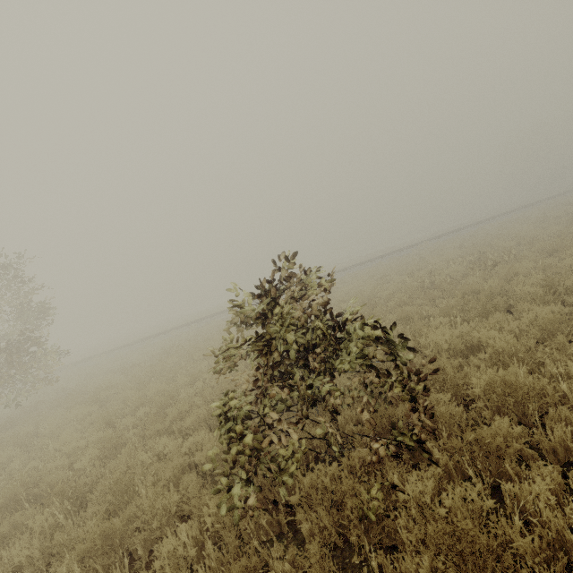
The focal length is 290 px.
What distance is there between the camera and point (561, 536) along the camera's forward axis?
2.34 meters

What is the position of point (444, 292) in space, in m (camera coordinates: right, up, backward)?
(5.70, -0.21, -10.34)

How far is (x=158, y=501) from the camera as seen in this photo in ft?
13.3

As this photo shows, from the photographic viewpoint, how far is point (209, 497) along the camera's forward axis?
12.1ft

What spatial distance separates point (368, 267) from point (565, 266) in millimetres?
19183

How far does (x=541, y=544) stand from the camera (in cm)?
235

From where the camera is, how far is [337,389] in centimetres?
295

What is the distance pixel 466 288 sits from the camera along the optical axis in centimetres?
895

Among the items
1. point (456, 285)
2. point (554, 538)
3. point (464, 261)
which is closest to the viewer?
point (554, 538)

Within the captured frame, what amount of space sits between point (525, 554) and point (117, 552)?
14.9 feet

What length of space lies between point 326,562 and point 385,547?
70cm

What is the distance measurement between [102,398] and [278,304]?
11113 mm

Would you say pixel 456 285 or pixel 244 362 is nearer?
pixel 244 362

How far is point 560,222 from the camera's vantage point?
17.0m

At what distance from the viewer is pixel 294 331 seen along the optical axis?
3777 millimetres

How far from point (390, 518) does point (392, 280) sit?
14.0 meters

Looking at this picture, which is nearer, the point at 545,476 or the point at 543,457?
the point at 545,476

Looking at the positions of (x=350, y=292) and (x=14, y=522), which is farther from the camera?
(x=350, y=292)

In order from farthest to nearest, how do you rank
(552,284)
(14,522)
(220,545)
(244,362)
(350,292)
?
(350,292)
(244,362)
(552,284)
(14,522)
(220,545)

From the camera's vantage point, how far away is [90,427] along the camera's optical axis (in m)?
8.45

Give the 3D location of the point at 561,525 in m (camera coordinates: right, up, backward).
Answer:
(2.22, -1.92, -2.31)

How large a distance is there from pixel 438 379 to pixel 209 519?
3.95m
